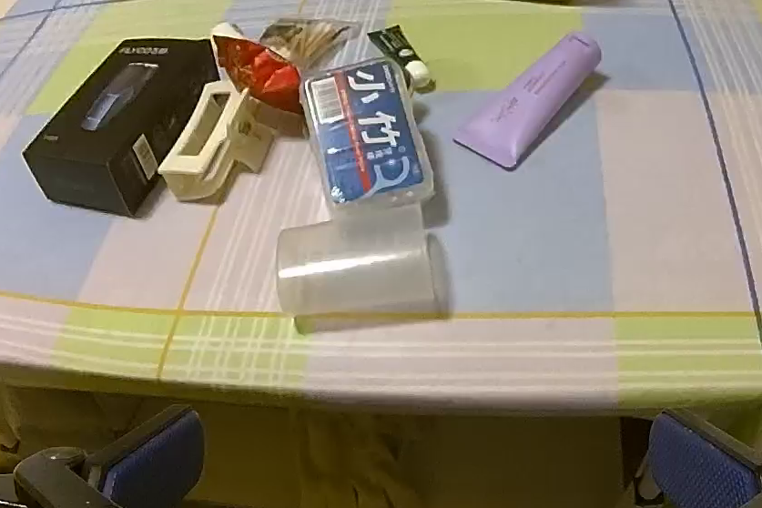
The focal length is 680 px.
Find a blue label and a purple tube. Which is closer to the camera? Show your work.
Blue label: at (371, 138), depth ≈ 34.8 cm
Purple tube: at (534, 100), depth ≈ 39.1 cm
Depths: 34.8 < 39.1
Closer to the camera: blue label
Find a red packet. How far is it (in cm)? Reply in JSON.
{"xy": [260, 66], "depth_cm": 39.1}
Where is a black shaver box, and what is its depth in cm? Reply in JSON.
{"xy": [125, 128], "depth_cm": 37.4}
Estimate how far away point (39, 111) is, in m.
0.474
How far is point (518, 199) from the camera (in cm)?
36.8
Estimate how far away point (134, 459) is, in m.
0.094
